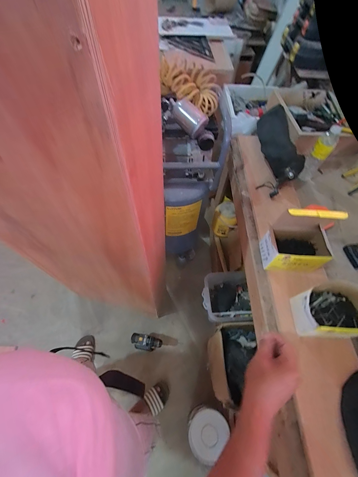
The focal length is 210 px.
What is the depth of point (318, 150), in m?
0.73
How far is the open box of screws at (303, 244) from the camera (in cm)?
56.1
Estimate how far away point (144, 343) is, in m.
1.14
